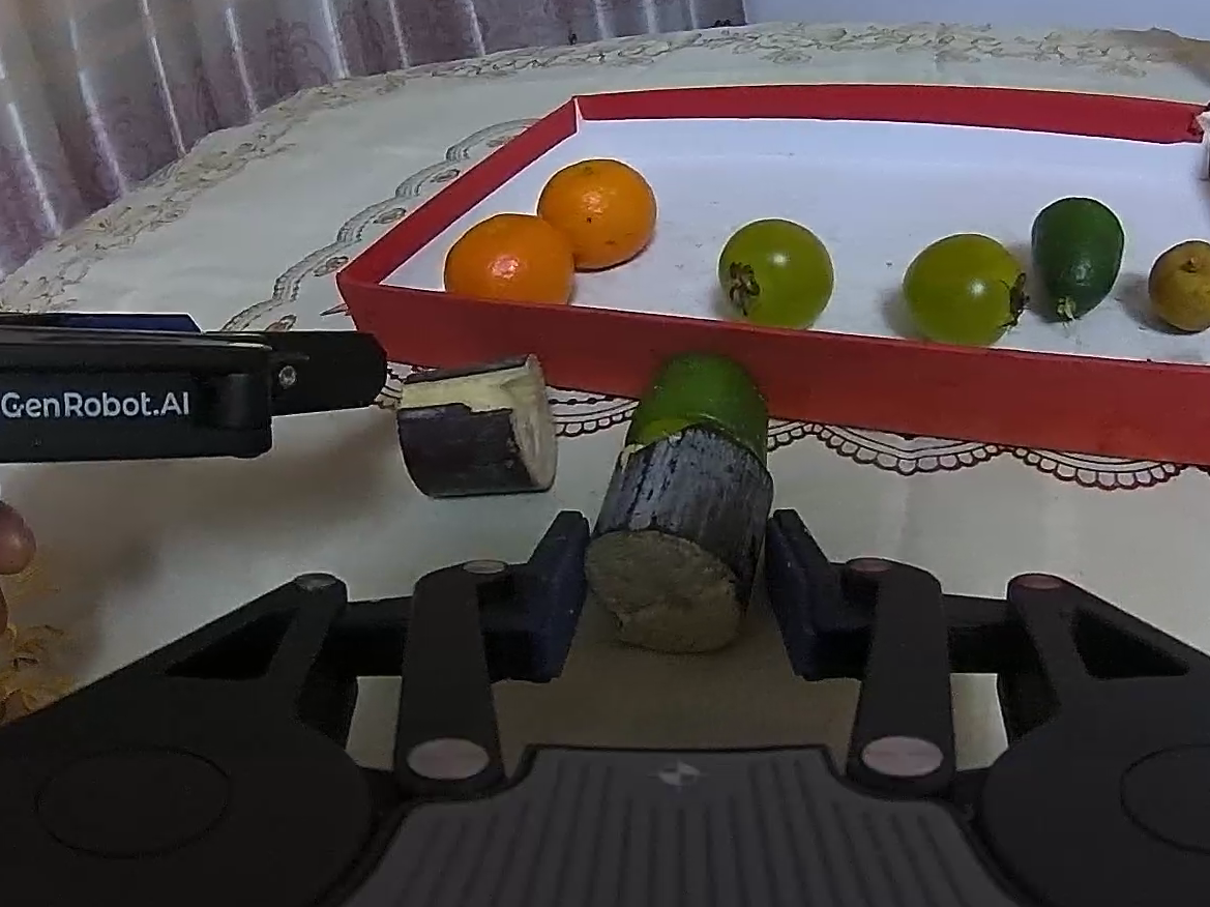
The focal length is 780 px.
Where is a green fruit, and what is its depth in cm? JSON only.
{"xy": [700, 398], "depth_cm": 16.9}
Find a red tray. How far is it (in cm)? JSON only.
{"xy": [891, 398], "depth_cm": 18.5}
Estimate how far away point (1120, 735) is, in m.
0.053
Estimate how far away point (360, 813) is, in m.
0.047
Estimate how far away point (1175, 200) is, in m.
0.267
